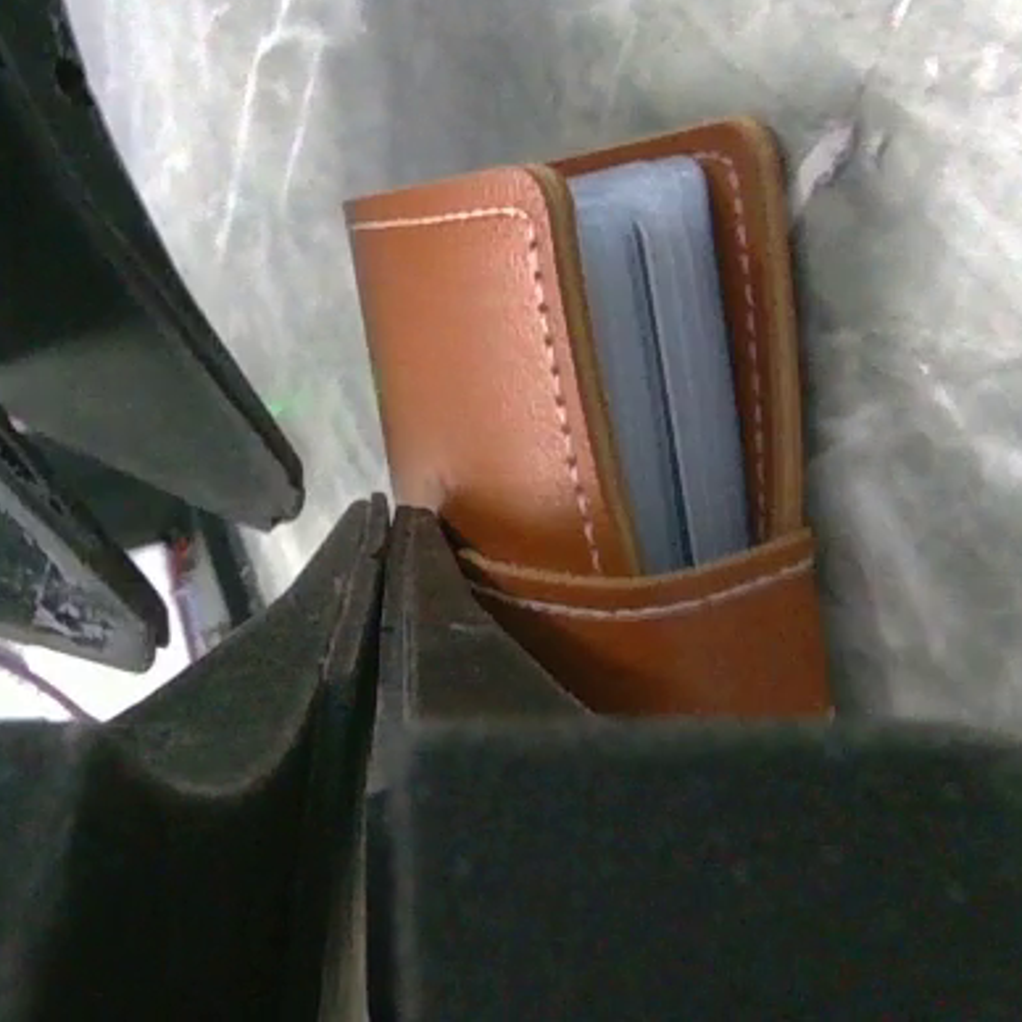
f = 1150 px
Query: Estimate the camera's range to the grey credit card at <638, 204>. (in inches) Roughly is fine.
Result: 4 in
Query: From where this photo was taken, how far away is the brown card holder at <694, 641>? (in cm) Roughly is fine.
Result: 11 cm
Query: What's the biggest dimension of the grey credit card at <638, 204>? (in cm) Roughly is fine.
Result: 4 cm
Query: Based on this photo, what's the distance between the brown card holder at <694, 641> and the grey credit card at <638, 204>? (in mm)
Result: 42 mm
